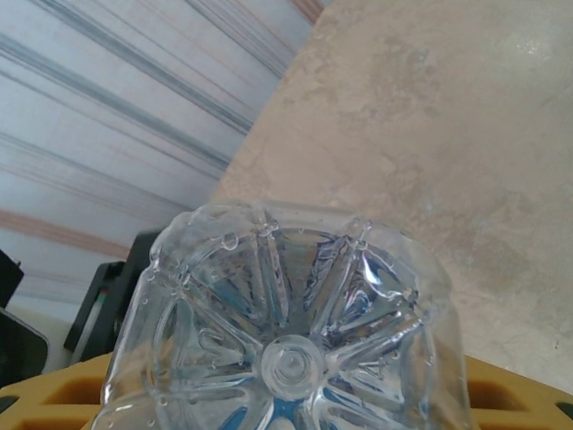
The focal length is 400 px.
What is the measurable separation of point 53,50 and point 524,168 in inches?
21.69

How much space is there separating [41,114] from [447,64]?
0.511 meters

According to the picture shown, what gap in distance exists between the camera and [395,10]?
491 mm

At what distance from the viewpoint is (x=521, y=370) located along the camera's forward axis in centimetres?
29.0

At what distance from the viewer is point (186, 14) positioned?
1.830 ft

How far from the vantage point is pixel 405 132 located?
424mm

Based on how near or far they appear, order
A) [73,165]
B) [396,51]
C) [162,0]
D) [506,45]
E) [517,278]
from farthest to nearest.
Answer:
[73,165] > [162,0] > [396,51] > [506,45] > [517,278]

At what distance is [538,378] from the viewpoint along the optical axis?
0.282 m

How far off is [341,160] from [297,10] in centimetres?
32.0

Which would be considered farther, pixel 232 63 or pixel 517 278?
pixel 232 63

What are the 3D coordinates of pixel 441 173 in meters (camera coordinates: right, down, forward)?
(0.150, -0.040, 0.381)

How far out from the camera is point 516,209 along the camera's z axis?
0.326 meters

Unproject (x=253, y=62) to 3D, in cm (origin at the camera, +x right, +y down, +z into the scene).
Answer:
(-5.4, -25.1, 64.6)

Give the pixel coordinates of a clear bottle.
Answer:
(285,315)

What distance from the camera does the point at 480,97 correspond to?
1.242 ft

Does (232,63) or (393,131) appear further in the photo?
(232,63)

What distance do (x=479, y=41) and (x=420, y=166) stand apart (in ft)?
0.463

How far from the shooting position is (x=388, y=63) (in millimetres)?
472
